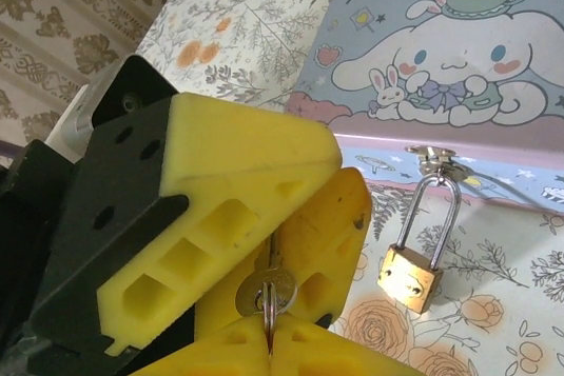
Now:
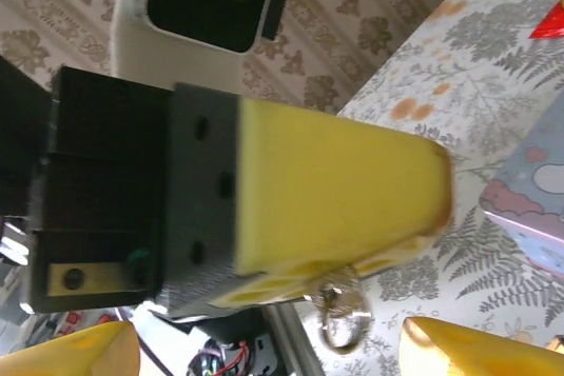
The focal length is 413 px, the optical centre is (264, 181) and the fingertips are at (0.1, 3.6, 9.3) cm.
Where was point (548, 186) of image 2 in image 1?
[349, 85]
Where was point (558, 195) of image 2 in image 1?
[361, 91]
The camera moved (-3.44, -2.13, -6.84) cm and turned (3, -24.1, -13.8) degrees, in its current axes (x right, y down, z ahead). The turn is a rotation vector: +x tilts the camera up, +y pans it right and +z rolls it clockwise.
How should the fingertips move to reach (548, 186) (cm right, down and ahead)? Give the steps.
Same point in image 1: (349, 85)
Lens distortion: small
Without the rotation = (349, 85) rotated by (-3, 24.1, 13.8) degrees = (582, 141)
Disparity in y = 141 - 186 = -45 px
Pixels from centre = 141 - 181 = -40 px
Depth = (focal length · move down - pixels from centre · move ahead) / disparity = (413 · (-2.13) - (-40) · (-6.84)) / (-45) = (-879.69 - 273.6) / (-45) = -1153.29 / (-45) = 25.6 cm
Right of the camera ≈ 17.9 cm
Down from the camera ≈ 0.3 cm
From the fingertips = (right, down, depth) - fingertips = (17.9, 0.3, 25.6) - (0.1, 3.6, 9.3) = (17.8, -3.3, 16.3) cm
Would the fingertips close on that exact spot? no
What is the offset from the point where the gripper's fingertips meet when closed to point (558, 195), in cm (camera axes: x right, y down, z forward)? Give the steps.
Same point in image 1: (361, 91)
Lens distortion: small
Without the rotation = (361, 91) rotated by (-3, 24.1, 13.8) degrees = (597, 151)
Disparity in y = 151 - 195 = -44 px
Pixels from centre = 151 - 181 = -30 px
Depth = (focal length · move down - pixels from centre · move ahead) / disparity = (413 · (-2.13) - (-30) · (-6.84)) / (-44) = (-879.69 - 205.2) / (-44) = -1084.89 / (-44) = 24.7 cm
Right of the camera ≈ 17.8 cm
Down from the camera ≈ 0.8 cm
From the fingertips = (right, down, depth) - fingertips = (17.8, 0.8, 24.7) - (0.1, 3.6, 9.3) = (17.7, -2.8, 15.4) cm
Would the fingertips close on that exact spot? no
